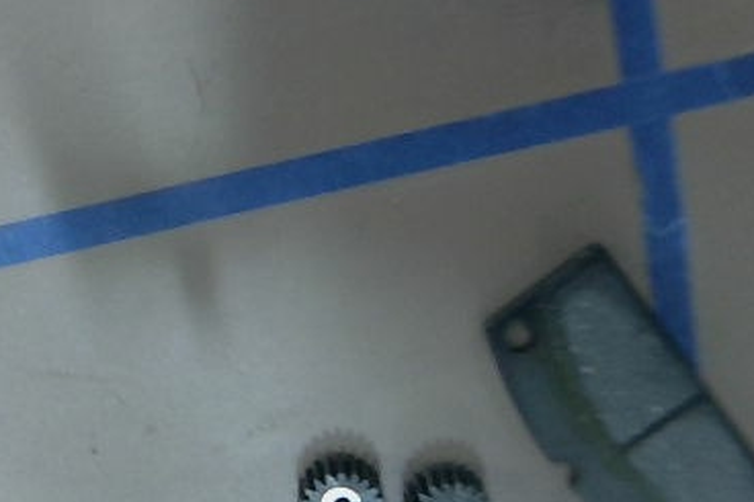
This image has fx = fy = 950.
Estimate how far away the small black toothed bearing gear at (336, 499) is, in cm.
23.8
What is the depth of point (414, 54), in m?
0.216
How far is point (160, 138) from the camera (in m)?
0.219
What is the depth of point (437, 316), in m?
0.230
